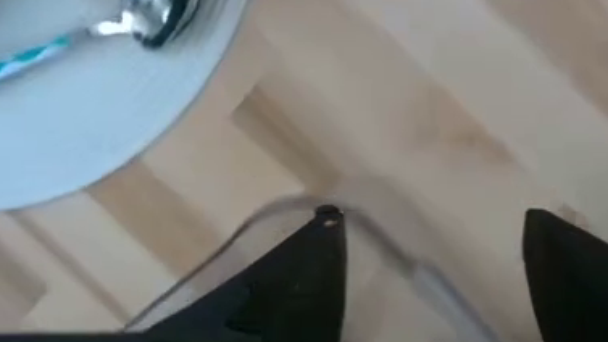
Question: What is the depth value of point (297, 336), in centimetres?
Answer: About 7.1 centimetres.

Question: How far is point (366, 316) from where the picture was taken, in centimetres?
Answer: About 29.5 centimetres.

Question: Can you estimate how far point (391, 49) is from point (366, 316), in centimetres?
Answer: About 14.8 centimetres.

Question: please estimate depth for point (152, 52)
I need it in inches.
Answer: About 11.9 inches.

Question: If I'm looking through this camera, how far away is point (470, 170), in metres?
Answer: About 0.265 metres.

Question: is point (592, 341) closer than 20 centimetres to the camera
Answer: Yes.

